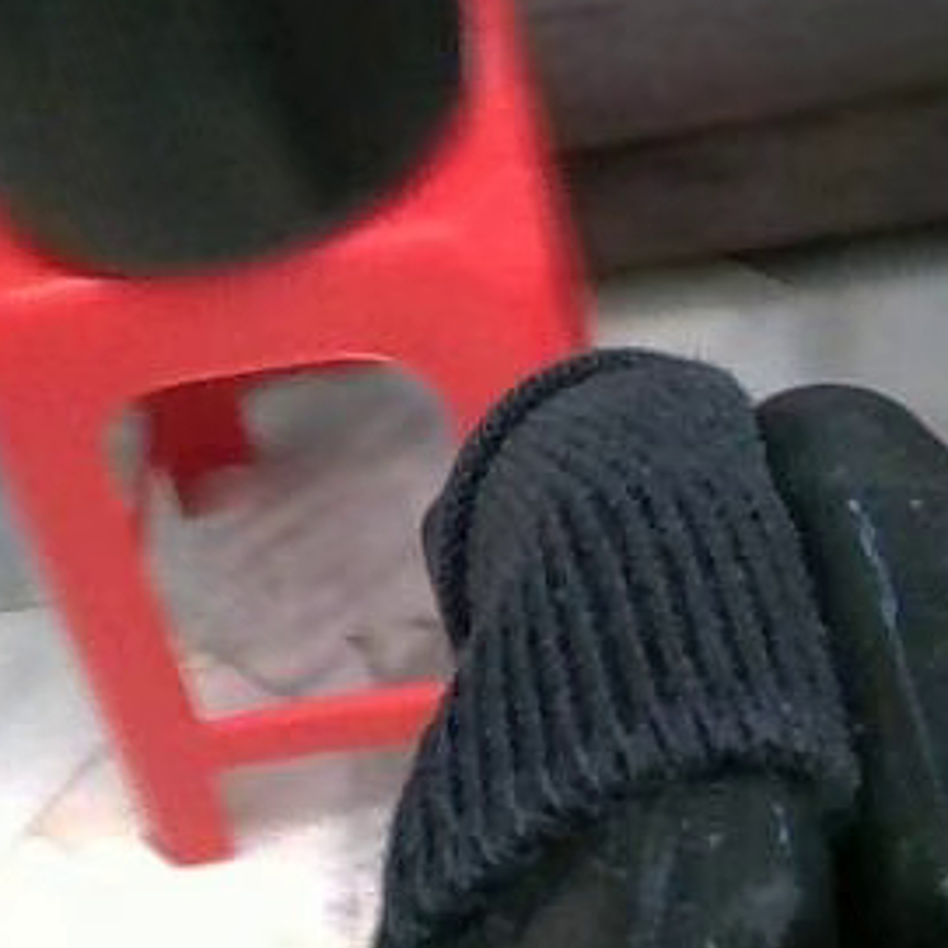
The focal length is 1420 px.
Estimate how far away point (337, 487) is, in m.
1.095
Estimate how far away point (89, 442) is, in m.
0.650
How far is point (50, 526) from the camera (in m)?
0.691
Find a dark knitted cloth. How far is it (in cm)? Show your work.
Pixel: (620, 578)
Edge pixels: (431, 727), (851, 779)
Size in pixels = sqrt((851 - 431)**2 + (779 - 727)**2) = 423 px
Real size ~ 1.9 cm
Depth = focal length * real size / size in pixels = 1420 * 1.9 / 423 = 6.4 cm
